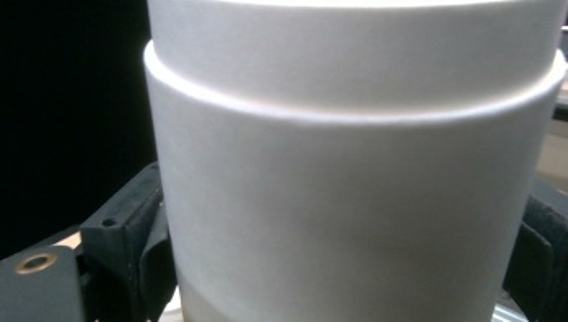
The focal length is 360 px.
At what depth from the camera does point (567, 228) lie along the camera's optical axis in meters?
0.068

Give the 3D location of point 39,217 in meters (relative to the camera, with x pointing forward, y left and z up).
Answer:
(0.771, 0.522, -0.120)

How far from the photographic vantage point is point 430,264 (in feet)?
0.175

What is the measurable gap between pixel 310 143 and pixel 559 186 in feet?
5.960

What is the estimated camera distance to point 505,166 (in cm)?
5.0

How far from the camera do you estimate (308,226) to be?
0.165ft

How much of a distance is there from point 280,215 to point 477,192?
0.028m

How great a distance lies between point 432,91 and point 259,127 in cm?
2.2

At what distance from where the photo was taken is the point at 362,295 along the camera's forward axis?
2.16 inches

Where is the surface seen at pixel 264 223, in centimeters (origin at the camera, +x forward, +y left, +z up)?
(5.2, 0.3, -0.9)

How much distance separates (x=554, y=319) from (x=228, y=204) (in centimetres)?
6.9

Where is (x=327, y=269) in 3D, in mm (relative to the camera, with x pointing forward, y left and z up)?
(53, -7, -16)

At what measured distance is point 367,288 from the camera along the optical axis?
0.054 m

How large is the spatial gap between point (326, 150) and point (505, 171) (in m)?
0.027

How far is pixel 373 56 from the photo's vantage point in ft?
0.130

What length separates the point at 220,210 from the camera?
5.5 centimetres

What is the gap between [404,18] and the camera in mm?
37
